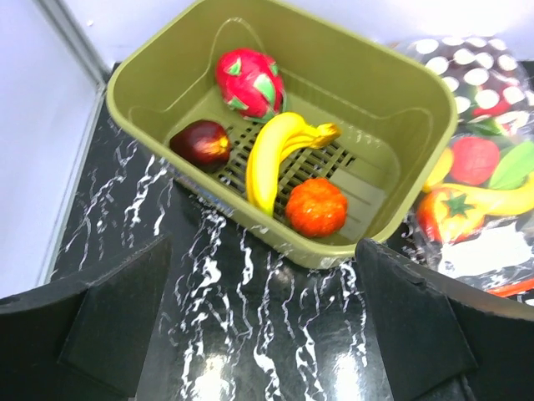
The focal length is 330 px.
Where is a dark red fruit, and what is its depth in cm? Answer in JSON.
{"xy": [200, 144], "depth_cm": 44.8}
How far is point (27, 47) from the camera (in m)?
0.479
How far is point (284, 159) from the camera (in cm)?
51.3
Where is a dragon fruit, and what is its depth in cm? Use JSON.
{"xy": [250, 82], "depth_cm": 46.6}
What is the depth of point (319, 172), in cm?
50.0
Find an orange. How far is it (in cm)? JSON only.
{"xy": [317, 206], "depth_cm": 41.1}
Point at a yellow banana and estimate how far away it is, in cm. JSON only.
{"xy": [275, 154], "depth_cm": 39.3}
